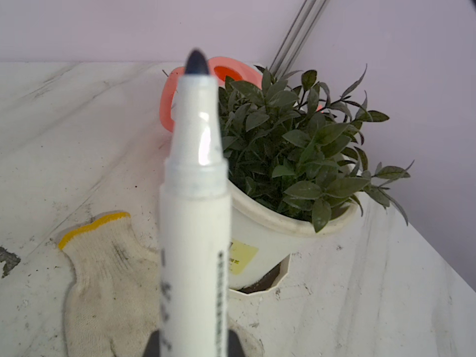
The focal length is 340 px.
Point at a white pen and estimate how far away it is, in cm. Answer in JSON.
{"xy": [193, 194], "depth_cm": 5.6}
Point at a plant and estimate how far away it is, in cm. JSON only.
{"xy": [289, 138], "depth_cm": 23.4}
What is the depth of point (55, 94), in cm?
45.1
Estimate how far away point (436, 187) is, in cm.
58.0
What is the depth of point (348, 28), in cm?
65.7
